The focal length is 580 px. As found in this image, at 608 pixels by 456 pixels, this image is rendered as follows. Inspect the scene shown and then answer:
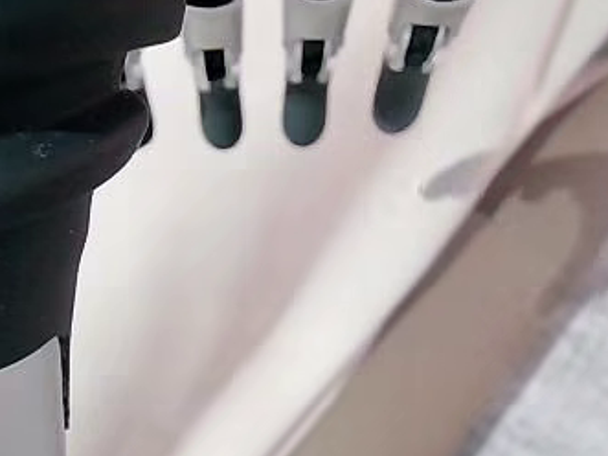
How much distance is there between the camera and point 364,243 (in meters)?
0.312

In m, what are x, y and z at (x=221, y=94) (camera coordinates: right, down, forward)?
(-0.025, -0.039, 0.175)

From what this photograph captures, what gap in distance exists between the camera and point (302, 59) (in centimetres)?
17.2

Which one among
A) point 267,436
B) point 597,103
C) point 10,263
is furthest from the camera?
point 597,103

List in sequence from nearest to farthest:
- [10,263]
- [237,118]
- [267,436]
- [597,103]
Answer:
[10,263] → [237,118] → [267,436] → [597,103]

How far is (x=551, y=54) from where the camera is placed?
0.351 m

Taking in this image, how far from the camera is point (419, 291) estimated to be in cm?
35.0

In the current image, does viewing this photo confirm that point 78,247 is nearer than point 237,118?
Yes

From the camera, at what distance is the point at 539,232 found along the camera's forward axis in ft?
1.274

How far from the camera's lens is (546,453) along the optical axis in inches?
20.31

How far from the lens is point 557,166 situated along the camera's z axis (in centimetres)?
40.8

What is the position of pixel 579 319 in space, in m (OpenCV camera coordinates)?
(0.249, 0.086, 0.570)

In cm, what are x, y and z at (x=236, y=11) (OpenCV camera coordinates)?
(-1.8, -5.5, 15.4)

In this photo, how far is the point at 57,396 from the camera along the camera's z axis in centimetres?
6.6

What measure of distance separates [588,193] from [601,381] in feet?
0.718

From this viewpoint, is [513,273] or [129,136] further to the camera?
[513,273]

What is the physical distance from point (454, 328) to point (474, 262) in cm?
4.4

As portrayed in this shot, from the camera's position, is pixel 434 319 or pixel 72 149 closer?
pixel 72 149

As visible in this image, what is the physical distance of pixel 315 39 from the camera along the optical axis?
0.548 feet

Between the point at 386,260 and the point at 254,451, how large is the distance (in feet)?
0.398

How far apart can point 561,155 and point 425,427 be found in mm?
202

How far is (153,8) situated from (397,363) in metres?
0.297

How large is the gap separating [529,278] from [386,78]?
0.240m
